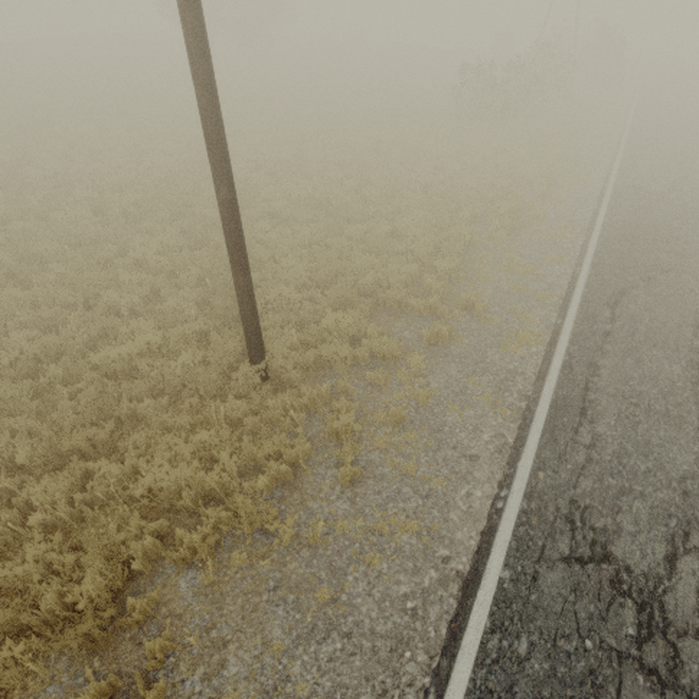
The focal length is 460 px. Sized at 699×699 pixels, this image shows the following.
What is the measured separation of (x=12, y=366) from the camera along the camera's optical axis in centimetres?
888

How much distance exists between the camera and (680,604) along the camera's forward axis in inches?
186

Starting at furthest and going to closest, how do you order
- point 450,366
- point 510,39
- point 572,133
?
point 510,39, point 572,133, point 450,366

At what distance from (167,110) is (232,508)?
2366cm

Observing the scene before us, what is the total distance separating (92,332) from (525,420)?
7.79 metres

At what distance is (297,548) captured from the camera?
225 inches

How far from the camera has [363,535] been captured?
5.81 metres

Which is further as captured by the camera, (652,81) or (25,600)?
(652,81)

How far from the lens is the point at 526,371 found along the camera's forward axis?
8.19 metres

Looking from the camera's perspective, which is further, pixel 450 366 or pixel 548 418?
pixel 450 366

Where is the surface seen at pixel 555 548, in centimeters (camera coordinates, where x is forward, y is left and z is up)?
(535, -252, -242)

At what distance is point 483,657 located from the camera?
4.51 m

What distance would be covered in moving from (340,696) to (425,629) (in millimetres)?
1073

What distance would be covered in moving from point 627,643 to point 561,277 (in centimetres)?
842

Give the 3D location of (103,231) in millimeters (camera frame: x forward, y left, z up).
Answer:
(12158, 6069, 2922)

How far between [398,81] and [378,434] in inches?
1246

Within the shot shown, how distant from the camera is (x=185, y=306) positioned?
9.78m

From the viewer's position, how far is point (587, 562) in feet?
17.0

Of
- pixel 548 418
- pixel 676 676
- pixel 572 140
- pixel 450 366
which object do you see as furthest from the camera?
pixel 572 140

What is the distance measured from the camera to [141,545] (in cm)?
566

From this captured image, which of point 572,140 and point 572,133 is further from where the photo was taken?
point 572,133
